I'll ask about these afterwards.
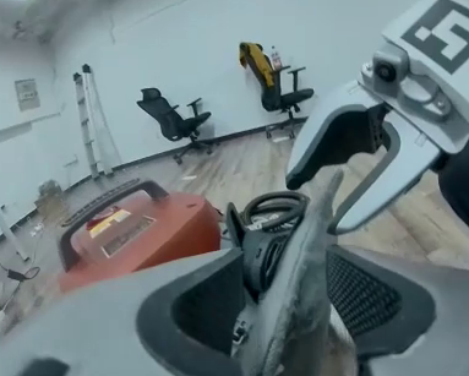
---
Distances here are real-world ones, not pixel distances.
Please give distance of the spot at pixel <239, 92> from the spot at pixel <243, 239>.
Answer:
259.3 cm
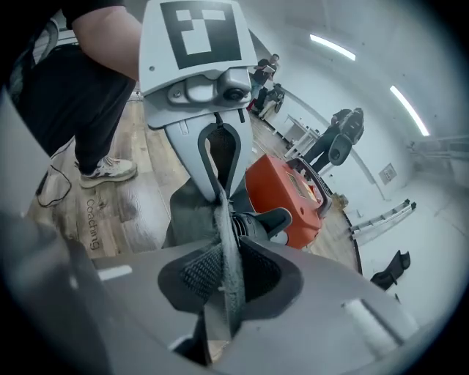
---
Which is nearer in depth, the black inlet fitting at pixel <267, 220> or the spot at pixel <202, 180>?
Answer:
the spot at pixel <202, 180>
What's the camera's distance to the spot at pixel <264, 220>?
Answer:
14.5 cm
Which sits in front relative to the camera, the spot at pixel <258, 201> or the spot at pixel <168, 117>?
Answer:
the spot at pixel <168, 117>
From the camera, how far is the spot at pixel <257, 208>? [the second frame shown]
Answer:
18.4 cm
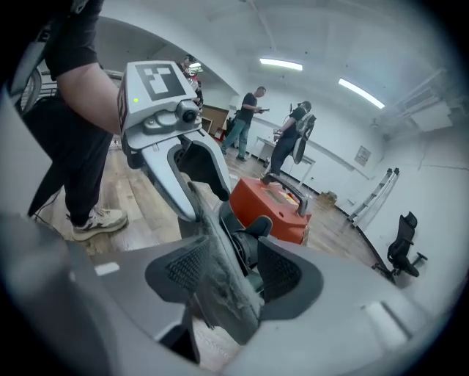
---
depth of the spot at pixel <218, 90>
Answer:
409.7 cm
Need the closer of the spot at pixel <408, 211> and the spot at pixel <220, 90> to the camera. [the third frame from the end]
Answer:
the spot at pixel <408, 211>
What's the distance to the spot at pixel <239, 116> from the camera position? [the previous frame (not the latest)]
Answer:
11.2 cm
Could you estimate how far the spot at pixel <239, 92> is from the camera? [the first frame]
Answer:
238.9 cm
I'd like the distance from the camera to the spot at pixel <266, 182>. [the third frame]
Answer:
31.6 cm
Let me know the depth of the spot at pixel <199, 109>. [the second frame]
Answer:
8.7 cm
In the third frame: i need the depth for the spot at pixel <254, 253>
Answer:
15.4 cm
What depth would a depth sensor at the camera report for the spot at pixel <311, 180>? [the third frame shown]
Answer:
342.4 cm
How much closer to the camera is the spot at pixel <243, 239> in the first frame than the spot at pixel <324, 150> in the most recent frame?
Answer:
282.1 cm
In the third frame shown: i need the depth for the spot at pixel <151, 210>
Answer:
53.9 cm
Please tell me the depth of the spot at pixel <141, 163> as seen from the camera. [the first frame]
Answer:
321.5 cm
